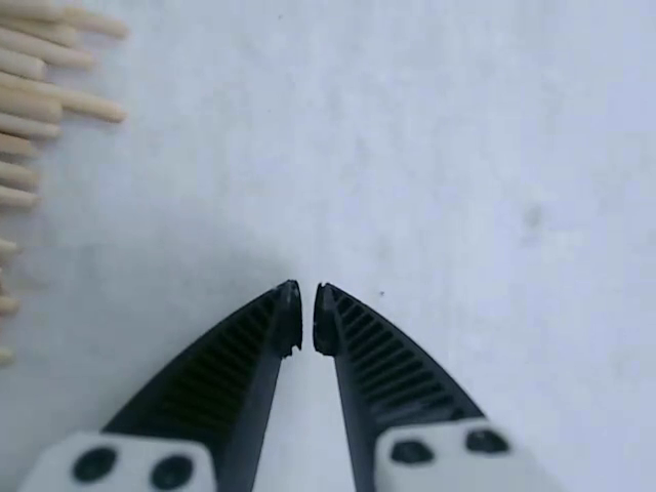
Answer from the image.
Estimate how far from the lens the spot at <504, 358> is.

14.9 cm

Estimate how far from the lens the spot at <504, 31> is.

15.2 cm

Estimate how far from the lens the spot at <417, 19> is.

14.7 cm

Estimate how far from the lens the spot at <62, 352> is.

12.7 cm

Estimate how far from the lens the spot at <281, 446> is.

13.7 cm

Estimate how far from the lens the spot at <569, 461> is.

15.2 cm

